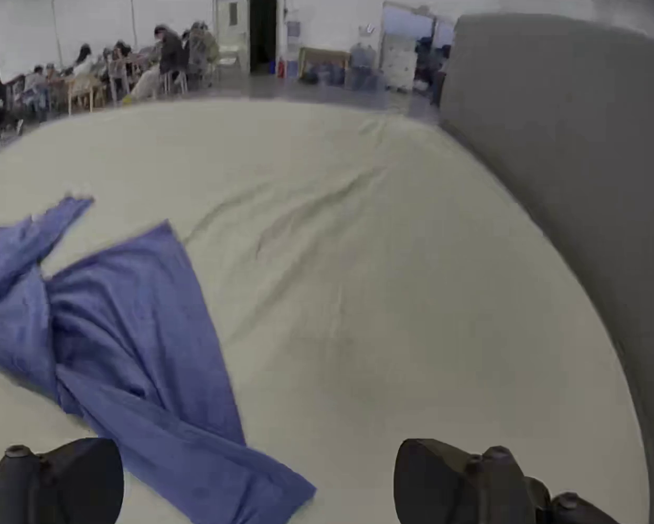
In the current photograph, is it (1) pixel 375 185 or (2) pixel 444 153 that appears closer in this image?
(1) pixel 375 185

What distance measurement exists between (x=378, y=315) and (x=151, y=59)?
5248 millimetres

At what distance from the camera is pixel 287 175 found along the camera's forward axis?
1.908 ft

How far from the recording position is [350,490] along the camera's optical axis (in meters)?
0.180

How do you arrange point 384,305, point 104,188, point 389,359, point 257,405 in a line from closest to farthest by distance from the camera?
1. point 257,405
2. point 389,359
3. point 384,305
4. point 104,188

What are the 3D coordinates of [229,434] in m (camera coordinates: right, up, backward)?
(-0.070, -0.131, -0.192)

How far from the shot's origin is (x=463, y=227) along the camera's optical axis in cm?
53.9

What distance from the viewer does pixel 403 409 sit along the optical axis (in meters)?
0.241

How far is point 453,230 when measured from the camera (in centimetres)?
51.8

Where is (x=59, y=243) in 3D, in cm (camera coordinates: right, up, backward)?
(-40.0, 4.5, -32.6)

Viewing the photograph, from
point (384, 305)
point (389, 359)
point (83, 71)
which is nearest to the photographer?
point (389, 359)

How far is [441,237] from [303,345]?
32.5 cm

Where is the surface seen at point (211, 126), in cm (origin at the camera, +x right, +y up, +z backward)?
(-34.0, 44.3, -84.3)

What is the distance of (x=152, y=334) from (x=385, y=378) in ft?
0.732

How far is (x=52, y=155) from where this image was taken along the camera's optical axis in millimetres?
640

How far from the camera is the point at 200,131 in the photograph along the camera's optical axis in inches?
31.21

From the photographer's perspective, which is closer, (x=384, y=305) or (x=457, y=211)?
(x=384, y=305)

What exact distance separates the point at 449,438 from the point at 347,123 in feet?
3.374

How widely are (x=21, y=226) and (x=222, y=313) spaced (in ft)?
1.529

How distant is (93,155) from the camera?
2.048ft

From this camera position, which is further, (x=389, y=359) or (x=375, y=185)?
(x=375, y=185)

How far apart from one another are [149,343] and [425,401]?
26.1 cm

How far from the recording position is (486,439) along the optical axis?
22.7 cm
